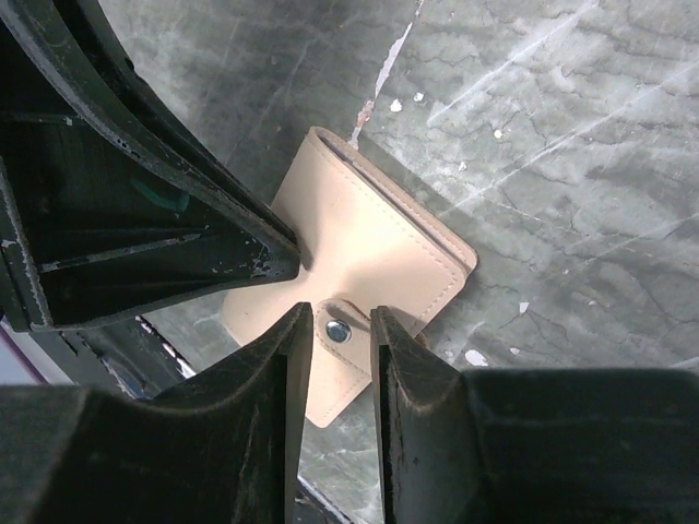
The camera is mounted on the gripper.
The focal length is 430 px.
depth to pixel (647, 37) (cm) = 10.9
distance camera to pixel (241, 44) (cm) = 16.9
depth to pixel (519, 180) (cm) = 13.5
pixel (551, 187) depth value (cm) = 13.1
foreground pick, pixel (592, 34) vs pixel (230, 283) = pixel (592, 34)
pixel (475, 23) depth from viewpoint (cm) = 12.6
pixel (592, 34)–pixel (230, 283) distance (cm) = 12.7
